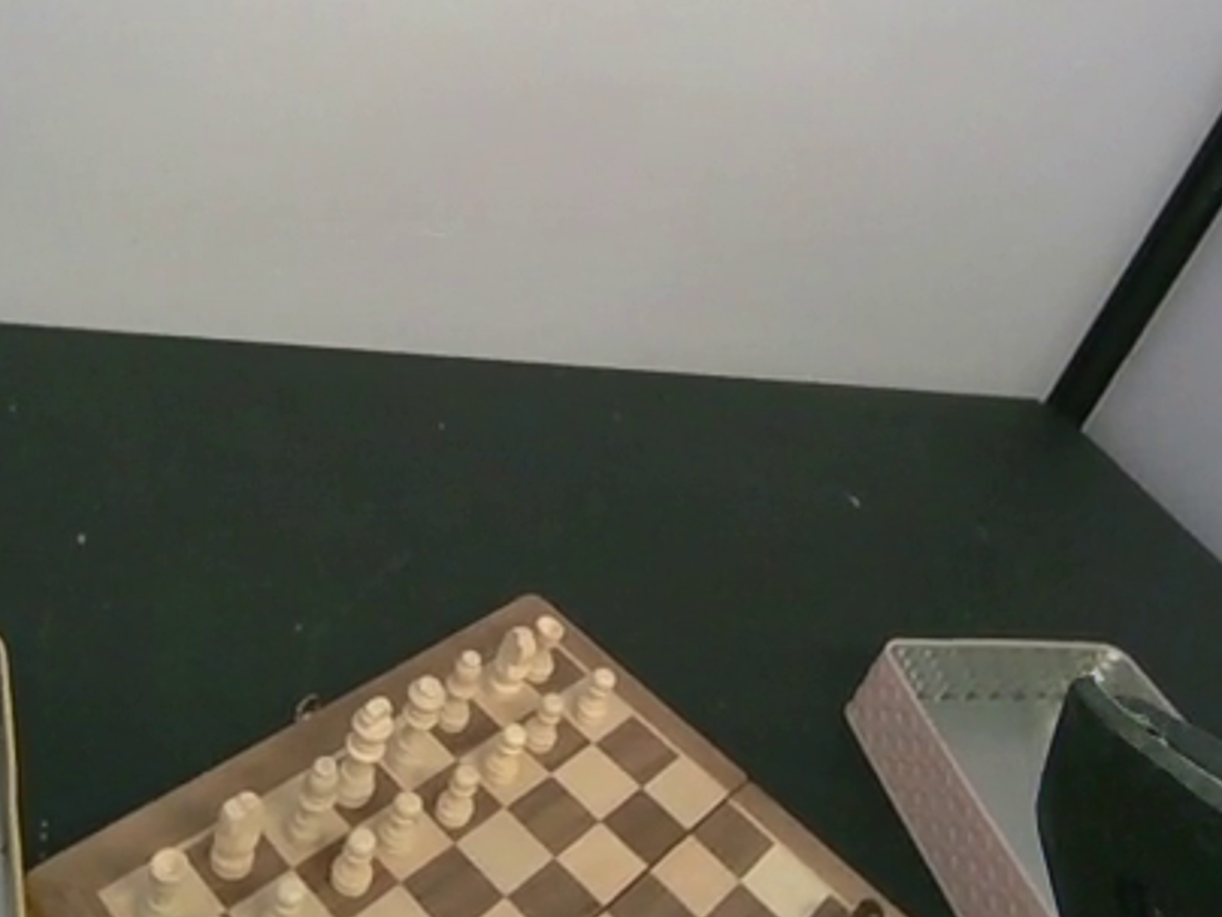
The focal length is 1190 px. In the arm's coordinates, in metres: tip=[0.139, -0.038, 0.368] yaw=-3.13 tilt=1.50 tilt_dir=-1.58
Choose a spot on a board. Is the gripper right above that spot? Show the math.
Board: at (624, 897)
Going straight down, the gripper lands: below the picture
Error right in the picture ≈ 0.145 m
Error up in the picture ≈ 0.241 m
Picture right, in the arm's axes = (cos(yaw), sin(yaw)) = (cos(-3.13), sin(-3.13)) = (-1.000, -0.012)
Picture up, in the arm's axes = (-sin(yaw), cos(yaw)) = (0.012, -1.000)
Move = error right × picture right + error up × picture up = 0.145 × (-1.000, -0.012) + 0.241 × (0.012, -1.000) = (-0.142, -0.243) m
Goal = tip + move = (0.139, -0.038) + (-0.142, -0.243) = (-0.003, -0.281) m
Length of the move = √((-0.142)² + (-0.243)²) = 0.281 m
Lined up (within 0.02 m)? 0.281 ≥ 0.02, so no
